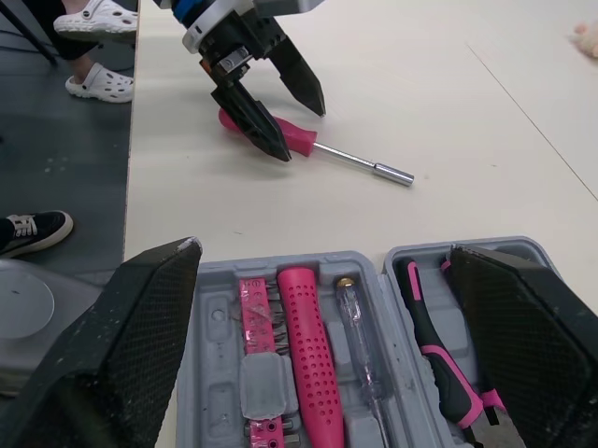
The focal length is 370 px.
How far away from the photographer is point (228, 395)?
0.193 metres

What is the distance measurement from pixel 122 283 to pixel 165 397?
2.6cm

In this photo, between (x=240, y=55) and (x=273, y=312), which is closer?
(x=273, y=312)

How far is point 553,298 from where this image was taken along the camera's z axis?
0.065 m

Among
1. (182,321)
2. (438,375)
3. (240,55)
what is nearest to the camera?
(182,321)

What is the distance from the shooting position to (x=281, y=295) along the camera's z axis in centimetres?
22.4

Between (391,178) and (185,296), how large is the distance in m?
0.238

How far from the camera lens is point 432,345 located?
0.687 feet

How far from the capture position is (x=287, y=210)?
0.275 meters

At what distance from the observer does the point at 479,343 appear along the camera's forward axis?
8.7 centimetres

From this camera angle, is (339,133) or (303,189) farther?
(339,133)

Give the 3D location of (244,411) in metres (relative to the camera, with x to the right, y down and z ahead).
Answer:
(-0.028, 0.092, 0.181)

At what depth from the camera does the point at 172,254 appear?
8.3 centimetres

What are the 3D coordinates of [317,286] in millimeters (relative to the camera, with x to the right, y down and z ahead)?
(11, 38, 233)

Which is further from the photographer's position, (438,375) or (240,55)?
(240,55)

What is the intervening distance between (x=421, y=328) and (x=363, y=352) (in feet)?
0.126

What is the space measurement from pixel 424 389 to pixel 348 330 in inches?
1.99

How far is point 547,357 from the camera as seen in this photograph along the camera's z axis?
0.064m

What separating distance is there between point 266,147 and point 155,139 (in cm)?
10.2

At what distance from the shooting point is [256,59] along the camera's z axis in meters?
0.271

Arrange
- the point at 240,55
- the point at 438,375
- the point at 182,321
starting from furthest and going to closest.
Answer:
1. the point at 240,55
2. the point at 438,375
3. the point at 182,321

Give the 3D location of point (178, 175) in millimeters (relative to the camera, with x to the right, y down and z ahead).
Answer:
(-96, -41, 289)

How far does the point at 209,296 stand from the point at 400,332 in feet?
0.382
